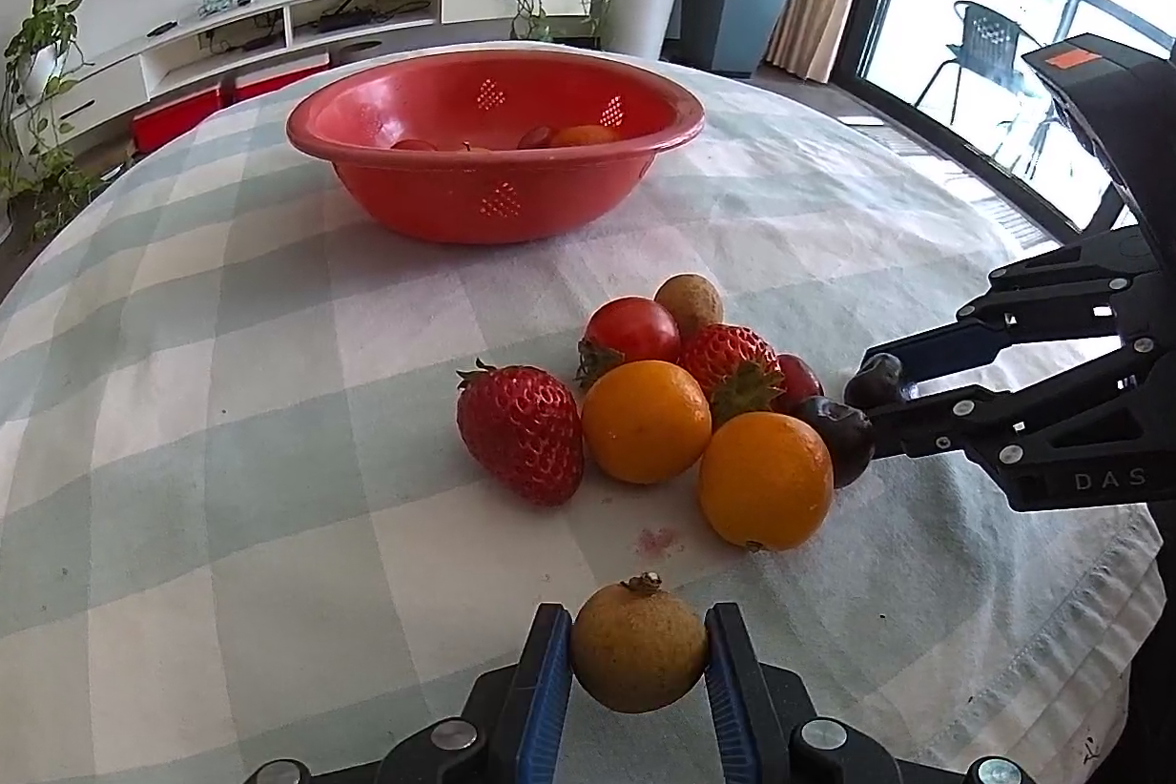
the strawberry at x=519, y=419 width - 0.033 m
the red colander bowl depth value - 0.192 m
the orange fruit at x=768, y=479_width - 0.036 m
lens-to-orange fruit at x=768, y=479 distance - 0.148 m
